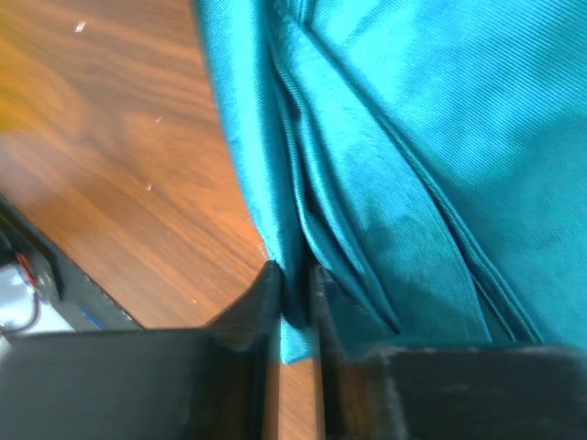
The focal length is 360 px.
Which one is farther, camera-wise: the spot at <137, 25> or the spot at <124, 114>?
the spot at <124, 114>

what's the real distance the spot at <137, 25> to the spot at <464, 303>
17.8 cm

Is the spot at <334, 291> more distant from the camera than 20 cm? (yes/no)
no

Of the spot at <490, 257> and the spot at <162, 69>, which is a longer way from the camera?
the spot at <162, 69>

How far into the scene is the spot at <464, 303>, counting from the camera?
11.7 cm

